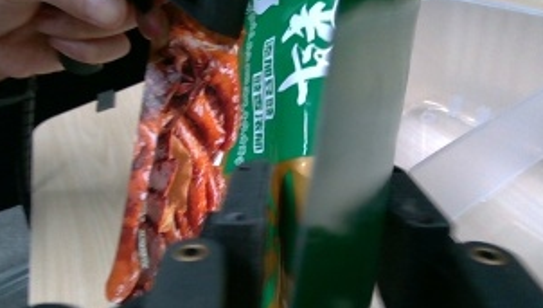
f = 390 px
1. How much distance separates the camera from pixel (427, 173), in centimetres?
about 20 cm
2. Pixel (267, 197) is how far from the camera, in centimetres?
about 8 cm
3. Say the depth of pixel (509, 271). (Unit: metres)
about 0.06 m
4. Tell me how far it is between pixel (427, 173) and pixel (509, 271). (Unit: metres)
about 0.14 m
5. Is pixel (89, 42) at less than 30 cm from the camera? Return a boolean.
true
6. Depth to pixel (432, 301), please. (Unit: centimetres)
about 7 cm
